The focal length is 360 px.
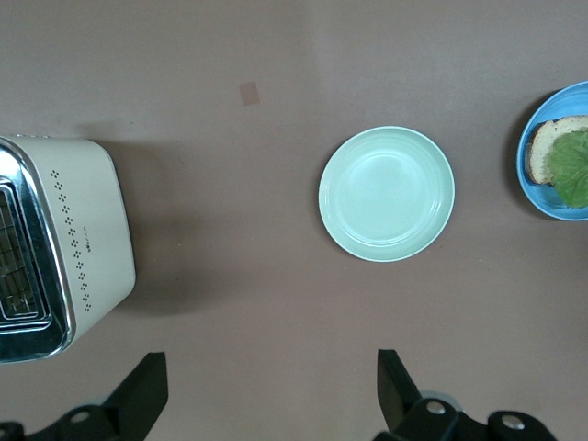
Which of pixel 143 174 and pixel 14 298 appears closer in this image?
pixel 14 298

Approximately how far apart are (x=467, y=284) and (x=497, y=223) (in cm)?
10.7

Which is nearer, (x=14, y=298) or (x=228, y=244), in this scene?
(x=14, y=298)

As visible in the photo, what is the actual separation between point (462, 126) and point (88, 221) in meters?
0.526

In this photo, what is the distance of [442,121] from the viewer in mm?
520

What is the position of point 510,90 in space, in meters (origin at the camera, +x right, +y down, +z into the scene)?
(0.310, -0.194, 0.512)

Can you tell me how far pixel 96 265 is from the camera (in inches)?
17.29

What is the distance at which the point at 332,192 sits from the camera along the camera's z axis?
20.80 inches

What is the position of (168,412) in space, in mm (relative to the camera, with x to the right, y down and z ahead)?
(-226, 332, 622)

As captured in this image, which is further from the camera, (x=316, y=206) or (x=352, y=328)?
(x=352, y=328)

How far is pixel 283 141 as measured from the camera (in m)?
0.524

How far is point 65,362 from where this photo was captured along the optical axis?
0.599 m

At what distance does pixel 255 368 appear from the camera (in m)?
0.604

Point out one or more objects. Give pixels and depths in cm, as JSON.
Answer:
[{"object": "toaster", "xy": [64, 249], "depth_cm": 38.7}]

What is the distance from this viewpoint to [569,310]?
58.5 cm

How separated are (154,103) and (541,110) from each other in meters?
0.554

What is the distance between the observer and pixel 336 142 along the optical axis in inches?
20.68

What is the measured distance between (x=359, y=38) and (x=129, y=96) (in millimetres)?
338
